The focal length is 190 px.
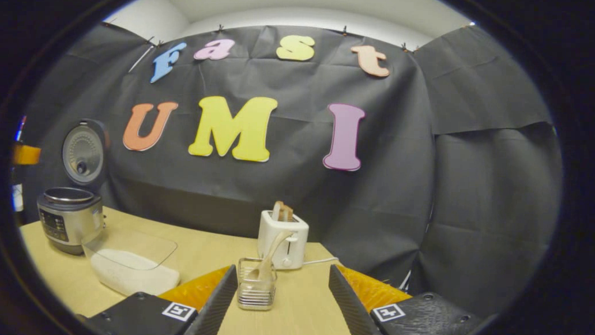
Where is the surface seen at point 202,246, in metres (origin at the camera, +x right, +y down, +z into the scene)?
(-0.329, 0.300, 0.545)

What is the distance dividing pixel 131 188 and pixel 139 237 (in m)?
0.380

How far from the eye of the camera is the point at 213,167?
716 millimetres

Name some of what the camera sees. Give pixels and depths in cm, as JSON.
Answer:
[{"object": "white toaster", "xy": [297, 255], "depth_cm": 48.7}, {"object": "wooden spoon", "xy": [270, 253], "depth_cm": 37.2}]

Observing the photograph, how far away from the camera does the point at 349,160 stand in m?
0.726

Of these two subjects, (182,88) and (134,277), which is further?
(182,88)

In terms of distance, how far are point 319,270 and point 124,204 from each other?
98.7 cm

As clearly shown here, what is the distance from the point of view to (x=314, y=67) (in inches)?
32.51

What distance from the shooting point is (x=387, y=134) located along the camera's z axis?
0.778 metres

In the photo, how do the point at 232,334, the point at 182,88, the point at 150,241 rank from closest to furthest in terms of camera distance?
1. the point at 232,334
2. the point at 150,241
3. the point at 182,88

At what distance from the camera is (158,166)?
0.689 m

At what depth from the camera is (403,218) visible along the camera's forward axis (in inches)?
28.14

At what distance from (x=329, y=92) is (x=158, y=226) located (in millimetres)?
1001

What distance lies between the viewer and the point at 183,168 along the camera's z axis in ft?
2.304

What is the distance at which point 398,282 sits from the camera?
25.86 inches

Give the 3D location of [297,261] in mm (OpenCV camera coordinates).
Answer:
(4, 305, 488)

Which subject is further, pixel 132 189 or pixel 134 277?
pixel 132 189

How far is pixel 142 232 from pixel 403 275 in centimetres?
116.4
